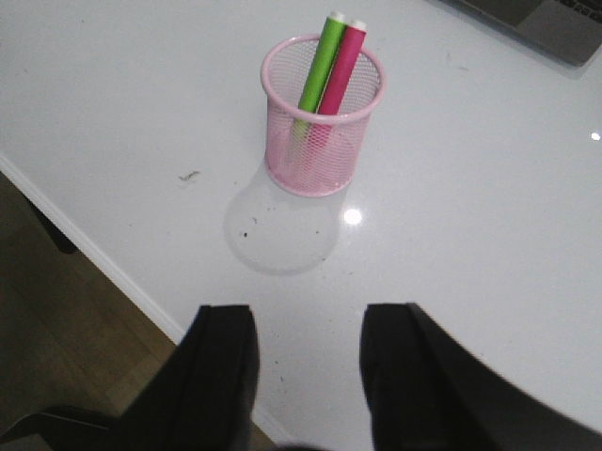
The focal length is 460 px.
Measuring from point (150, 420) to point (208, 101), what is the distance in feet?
1.305

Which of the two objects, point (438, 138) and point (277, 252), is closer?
point (277, 252)

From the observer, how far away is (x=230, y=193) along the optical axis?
390 millimetres

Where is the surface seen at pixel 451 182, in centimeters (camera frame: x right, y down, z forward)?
(13.6, -2.8, 41.2)

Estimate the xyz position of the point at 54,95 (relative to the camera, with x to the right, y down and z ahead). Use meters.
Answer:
(-0.226, -0.110, 0.432)

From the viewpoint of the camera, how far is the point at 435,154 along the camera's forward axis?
428 millimetres

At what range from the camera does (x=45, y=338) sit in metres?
1.072

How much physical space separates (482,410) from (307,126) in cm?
26.6

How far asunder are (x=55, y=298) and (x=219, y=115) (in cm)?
90.6

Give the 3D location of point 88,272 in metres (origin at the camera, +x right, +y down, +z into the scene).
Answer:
(-0.521, 0.146, 1.163)

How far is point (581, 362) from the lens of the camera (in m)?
0.334

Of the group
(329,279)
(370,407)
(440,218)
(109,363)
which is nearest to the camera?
(370,407)

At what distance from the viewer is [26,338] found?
106.9 cm

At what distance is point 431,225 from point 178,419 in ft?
1.103

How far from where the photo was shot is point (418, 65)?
0.493 m

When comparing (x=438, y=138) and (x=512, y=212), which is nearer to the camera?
(x=512, y=212)

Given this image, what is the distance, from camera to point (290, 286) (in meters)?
0.349

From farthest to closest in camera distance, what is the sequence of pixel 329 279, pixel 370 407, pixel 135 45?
pixel 135 45 > pixel 329 279 > pixel 370 407

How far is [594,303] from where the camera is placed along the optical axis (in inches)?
14.15

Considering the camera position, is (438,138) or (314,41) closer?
(314,41)

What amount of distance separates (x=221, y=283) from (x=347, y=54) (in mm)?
192

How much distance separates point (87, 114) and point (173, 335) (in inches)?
8.93

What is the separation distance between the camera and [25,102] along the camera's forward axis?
42.5cm
